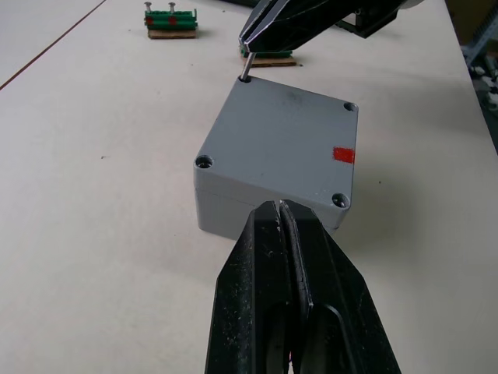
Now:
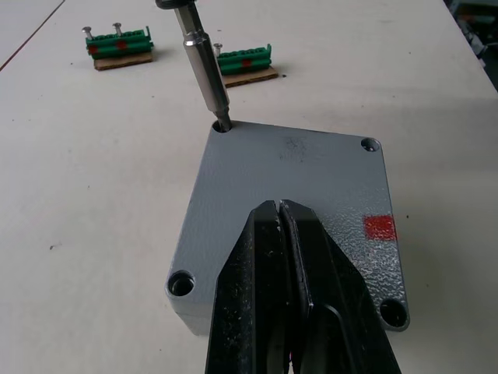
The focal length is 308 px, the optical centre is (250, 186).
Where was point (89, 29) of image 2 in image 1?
[149, 4]
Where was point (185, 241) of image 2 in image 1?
[208, 142]
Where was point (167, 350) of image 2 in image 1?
[178, 236]
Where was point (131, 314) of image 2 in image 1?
[156, 210]
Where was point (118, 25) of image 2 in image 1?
[173, 4]
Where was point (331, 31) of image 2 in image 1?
[348, 36]
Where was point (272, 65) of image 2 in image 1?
[292, 55]
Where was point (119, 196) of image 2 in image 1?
[156, 132]
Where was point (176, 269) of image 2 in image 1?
[201, 154]
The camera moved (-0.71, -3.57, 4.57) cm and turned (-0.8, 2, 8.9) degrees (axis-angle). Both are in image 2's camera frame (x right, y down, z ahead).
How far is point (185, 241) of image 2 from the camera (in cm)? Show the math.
In image 1: (208, 142)
Lens distortion: small
Corrected for the turn = (208, 142) rotated by (0.8, -2, -8.9) degrees = (190, 145)
Shift in y = 145 − 241 = -96 px
Pixels from centre = 145 − 186 = -41 px
Depth = (focal length × move down − pixels from centre × move ahead) ÷ shift = (308 × (-3.57) − (-41) × 4.57) ÷ (-96) = (-1099.56 − (-187.37)) ÷ (-96) = -912.19 ÷ (-96) = 9.5 cm
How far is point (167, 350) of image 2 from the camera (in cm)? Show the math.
In image 1: (178, 236)
Lens distortion: small
Corrected for the turn = (178, 236) rotated by (0.8, -2, -8.9) degrees = (175, 243)
Shift in y = 243 − 350 = -107 px
Pixels from centre = 243 − 186 = 57 px
Depth = (focal length × move down − pixels from centre × move ahead) ÷ shift = (308 × (-3.57) − 57 × 4.57) ÷ (-107) = (-1099.56 − 260.49) ÷ (-107) = -1360.05 ÷ (-107) = 12.7 cm
